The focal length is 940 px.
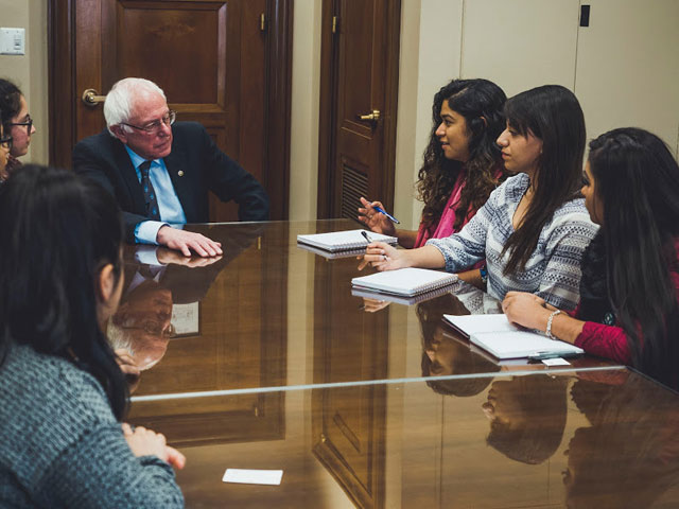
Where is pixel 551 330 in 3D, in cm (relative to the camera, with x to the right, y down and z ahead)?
(45, 16, 200)

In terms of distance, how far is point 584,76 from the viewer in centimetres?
414

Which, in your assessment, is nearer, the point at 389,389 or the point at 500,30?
the point at 389,389

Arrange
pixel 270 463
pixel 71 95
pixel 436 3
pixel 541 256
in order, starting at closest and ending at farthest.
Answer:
pixel 270 463, pixel 541 256, pixel 436 3, pixel 71 95

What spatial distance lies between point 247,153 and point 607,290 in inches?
129

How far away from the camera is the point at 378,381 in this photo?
1.77 m

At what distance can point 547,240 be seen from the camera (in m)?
2.45

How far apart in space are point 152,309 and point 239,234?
97 centimetres

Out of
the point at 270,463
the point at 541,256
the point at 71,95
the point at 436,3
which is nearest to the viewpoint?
the point at 270,463

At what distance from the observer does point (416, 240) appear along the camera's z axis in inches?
132

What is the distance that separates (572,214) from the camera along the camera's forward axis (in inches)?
94.7

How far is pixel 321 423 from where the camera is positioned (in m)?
1.54

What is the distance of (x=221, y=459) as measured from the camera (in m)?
1.39

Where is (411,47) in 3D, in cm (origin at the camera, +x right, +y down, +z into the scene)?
(31, -89, 405)

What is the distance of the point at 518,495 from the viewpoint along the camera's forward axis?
4.27 feet

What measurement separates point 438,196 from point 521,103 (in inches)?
31.4

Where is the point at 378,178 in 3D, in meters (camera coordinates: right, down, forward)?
(0.18, -0.35, 4.32)

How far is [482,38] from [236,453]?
2.95 meters

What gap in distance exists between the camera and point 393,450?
1.44 meters

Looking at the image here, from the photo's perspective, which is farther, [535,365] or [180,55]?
[180,55]

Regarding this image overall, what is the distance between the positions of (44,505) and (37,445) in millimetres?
75

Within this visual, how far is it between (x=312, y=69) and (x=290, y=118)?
0.29 metres

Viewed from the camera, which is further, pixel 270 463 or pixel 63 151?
pixel 63 151
